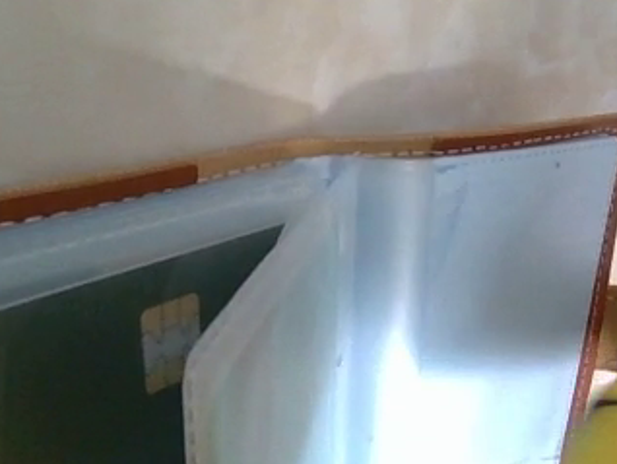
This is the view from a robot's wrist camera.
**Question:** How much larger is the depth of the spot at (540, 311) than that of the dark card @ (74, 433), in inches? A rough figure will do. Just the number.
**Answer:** 2

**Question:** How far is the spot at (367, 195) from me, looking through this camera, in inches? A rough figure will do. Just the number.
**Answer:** 5

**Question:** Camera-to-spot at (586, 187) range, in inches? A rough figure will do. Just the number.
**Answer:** 6

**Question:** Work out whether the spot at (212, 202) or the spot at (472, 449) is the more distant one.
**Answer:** spot at (472, 449)

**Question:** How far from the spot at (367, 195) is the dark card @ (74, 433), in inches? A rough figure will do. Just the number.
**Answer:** 2

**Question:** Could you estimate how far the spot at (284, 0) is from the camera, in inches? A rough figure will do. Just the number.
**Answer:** 4

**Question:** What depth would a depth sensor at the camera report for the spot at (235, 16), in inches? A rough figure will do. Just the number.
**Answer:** 4

